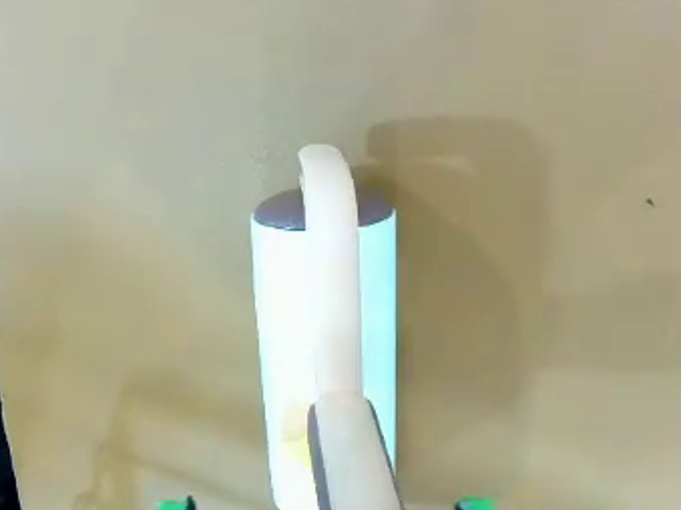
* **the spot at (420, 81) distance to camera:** 21.7 cm
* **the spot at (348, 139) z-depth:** 23.2 cm
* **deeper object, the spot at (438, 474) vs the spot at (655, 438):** the spot at (438, 474)
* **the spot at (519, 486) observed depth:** 24.7 cm
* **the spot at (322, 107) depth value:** 23.2 cm
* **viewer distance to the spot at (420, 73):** 21.6 cm
